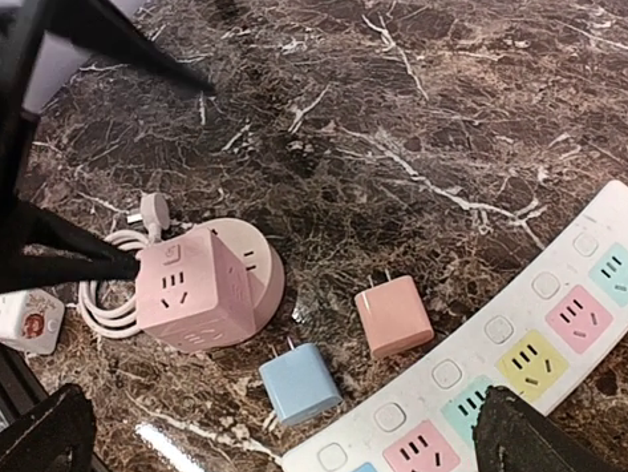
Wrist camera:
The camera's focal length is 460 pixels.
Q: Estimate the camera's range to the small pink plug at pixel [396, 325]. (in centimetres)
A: Its depth is about 27.5 cm.
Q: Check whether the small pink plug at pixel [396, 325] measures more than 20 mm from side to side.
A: yes
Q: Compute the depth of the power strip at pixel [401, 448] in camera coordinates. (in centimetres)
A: It's roughly 22.6 cm from the lens.
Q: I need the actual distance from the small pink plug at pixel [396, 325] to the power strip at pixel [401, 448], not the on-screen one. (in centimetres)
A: Looks like 7.9 cm.
